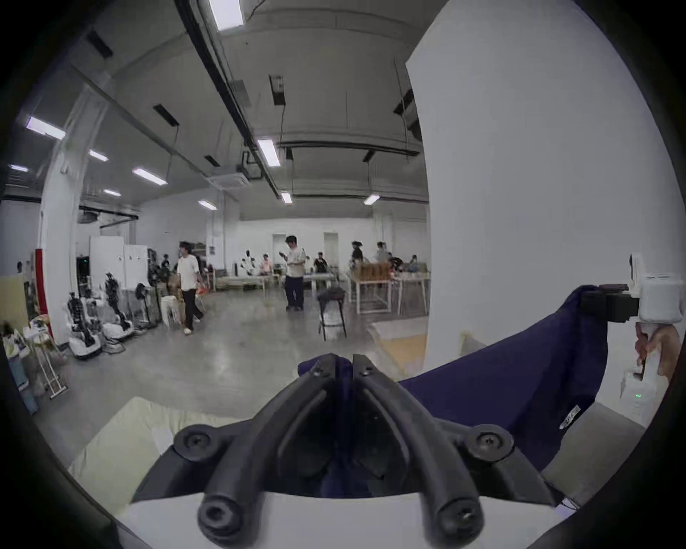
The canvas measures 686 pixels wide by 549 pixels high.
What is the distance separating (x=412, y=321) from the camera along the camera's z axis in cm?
360.5

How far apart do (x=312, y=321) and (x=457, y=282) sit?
317.1 cm

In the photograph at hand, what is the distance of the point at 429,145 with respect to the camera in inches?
48.21

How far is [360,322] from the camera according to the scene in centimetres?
370.4

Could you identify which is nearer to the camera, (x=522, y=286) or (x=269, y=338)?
(x=522, y=286)

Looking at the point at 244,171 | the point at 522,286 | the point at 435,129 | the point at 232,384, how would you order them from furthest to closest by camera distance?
the point at 244,171, the point at 232,384, the point at 435,129, the point at 522,286

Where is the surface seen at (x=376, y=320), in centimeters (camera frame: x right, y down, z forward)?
(64.2, 86.4, 382.2)

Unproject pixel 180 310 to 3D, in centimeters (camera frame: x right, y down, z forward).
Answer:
(-353.0, 77.1, 344.6)

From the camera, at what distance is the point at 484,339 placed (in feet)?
2.71

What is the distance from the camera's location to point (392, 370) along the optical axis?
7.014 ft

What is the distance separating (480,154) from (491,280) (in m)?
0.65

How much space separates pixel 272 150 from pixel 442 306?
416.9 cm

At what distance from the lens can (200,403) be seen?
1.36 m

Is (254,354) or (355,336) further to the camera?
(355,336)

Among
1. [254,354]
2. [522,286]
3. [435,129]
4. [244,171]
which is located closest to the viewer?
[522,286]

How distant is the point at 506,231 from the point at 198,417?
6.120ft

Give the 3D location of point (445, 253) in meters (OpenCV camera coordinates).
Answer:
(0.662, -0.140, 1.207)

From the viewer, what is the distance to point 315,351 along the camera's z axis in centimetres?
265.5

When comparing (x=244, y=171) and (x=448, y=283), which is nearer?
(x=448, y=283)

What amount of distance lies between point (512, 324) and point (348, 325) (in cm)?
311.3

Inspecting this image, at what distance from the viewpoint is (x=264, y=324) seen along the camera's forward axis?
11.845ft

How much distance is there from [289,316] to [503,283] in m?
3.91

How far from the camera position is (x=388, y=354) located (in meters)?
2.48
